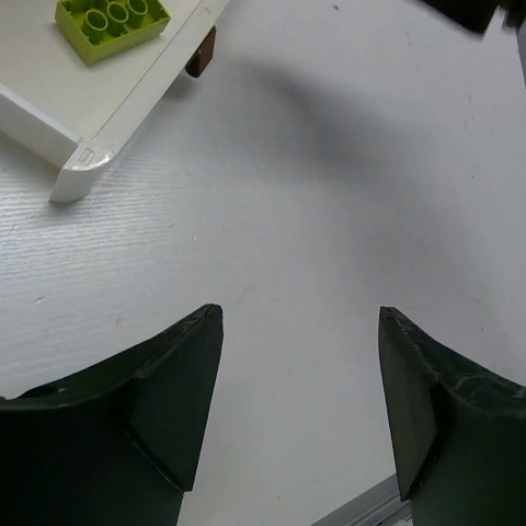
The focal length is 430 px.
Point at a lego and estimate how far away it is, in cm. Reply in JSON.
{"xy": [101, 27], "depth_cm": 28.3}
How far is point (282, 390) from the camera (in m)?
0.362
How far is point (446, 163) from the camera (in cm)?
52.9
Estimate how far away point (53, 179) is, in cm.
27.7
